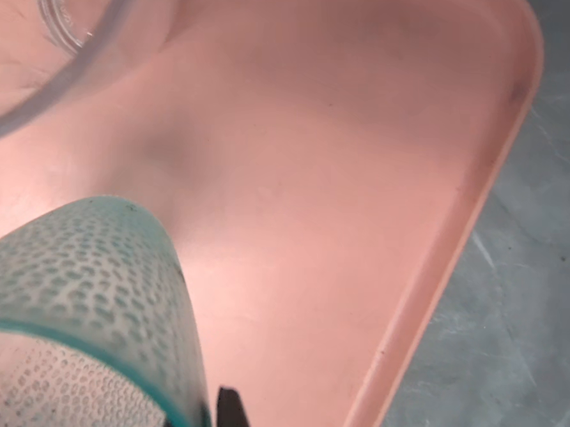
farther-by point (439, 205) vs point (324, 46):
3.0 centimeters
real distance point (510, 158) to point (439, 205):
3.8 centimeters
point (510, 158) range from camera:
22.4 centimeters
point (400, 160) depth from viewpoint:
21.2 centimeters
